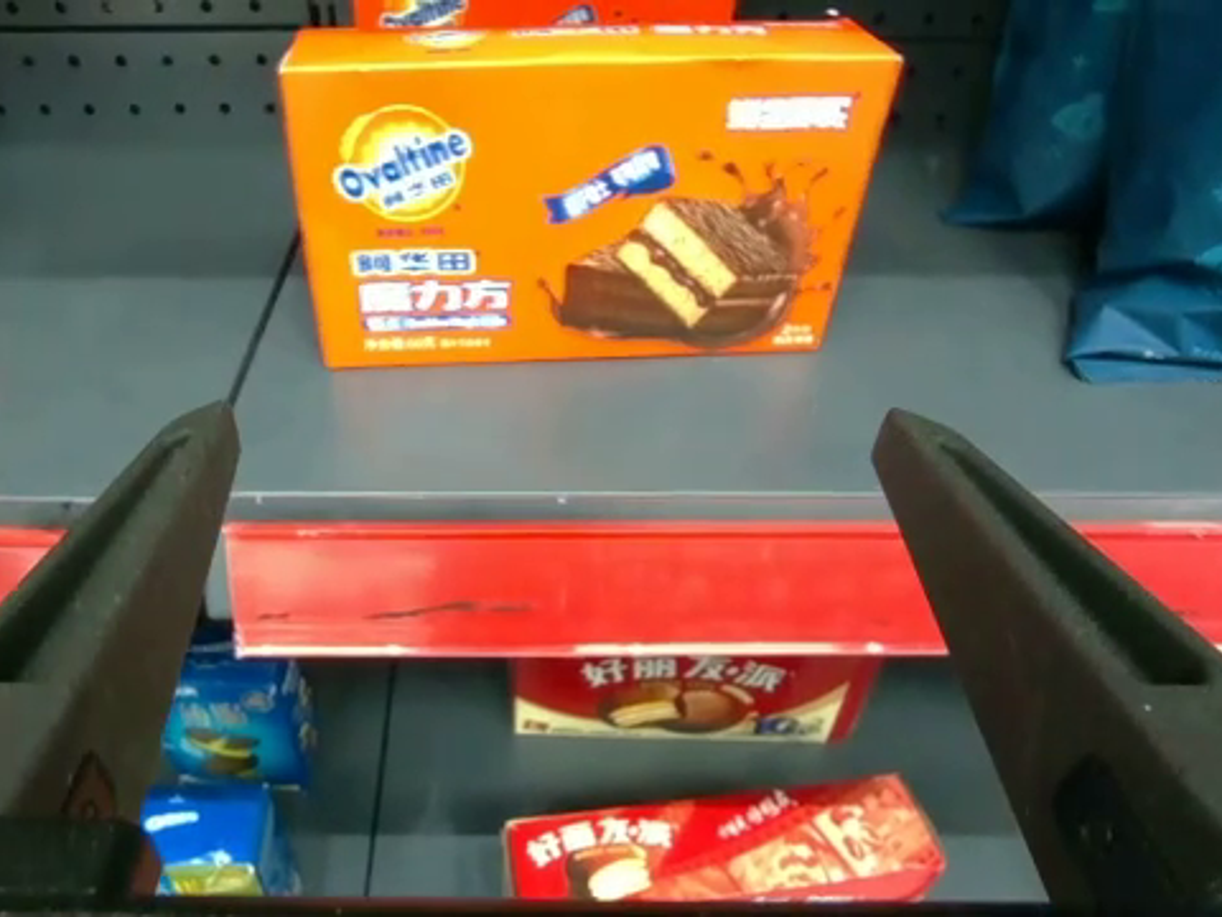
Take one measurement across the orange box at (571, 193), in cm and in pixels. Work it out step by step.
True span ≈ 21.2 cm
Endpoints: (298, 199), (863, 188)
Span in pixels = √((863 - 298)² + (199 - 188)²) = 565 px
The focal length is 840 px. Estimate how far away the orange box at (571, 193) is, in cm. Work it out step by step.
Depth = focal length · true span / span in pixels = 840 · 21.2 / 565 = 31.5 cm
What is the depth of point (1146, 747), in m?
0.071
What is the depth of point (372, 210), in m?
0.304
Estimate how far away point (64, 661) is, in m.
0.077
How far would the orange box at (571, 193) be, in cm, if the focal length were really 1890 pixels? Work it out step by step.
Depth = focal length · true span / span in pixels = 1890 · 21.2 / 565 = 70.9 cm
